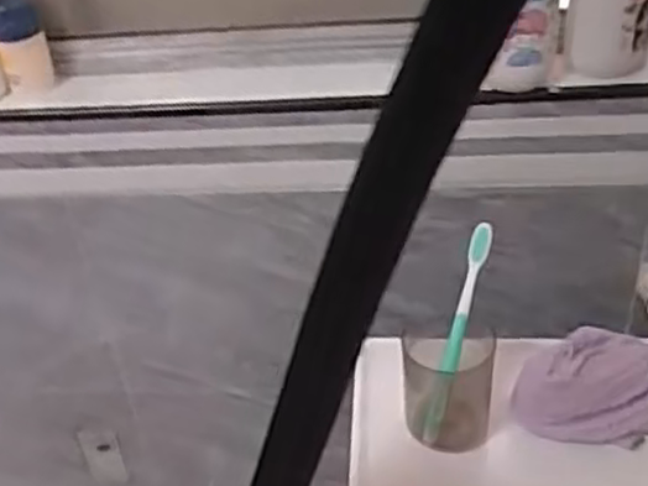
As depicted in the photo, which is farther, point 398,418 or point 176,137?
point 176,137

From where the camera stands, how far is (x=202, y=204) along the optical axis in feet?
3.20

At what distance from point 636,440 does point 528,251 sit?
0.31 meters

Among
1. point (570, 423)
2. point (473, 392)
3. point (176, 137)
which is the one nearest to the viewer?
point (570, 423)

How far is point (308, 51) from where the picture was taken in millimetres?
995

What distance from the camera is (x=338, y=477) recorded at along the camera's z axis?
1241mm

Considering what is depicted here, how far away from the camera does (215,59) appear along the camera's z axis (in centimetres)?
99.3

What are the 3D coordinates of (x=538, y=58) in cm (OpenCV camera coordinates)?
(20.8, -17.7, 87.0)

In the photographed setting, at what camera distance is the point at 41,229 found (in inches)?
38.49

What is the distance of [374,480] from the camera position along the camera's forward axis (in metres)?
0.72

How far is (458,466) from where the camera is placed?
2.370 ft

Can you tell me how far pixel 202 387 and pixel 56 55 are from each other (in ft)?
1.52

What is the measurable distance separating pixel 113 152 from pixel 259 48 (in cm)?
19.5

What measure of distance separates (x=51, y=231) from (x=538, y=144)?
534 millimetres

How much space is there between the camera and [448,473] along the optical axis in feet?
2.35

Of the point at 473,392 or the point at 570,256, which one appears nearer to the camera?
the point at 473,392

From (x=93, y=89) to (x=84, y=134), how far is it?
6.6cm

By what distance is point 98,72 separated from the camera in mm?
1003

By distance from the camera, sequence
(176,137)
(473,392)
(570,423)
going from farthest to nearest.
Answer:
(176,137)
(473,392)
(570,423)

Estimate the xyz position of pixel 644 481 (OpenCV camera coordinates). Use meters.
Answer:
(0.259, 0.194, 0.711)

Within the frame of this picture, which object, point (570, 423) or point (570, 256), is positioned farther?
point (570, 256)

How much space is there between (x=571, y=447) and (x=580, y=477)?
0.03 m

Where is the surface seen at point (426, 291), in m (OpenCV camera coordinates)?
(0.118, 0.057, 1.031)
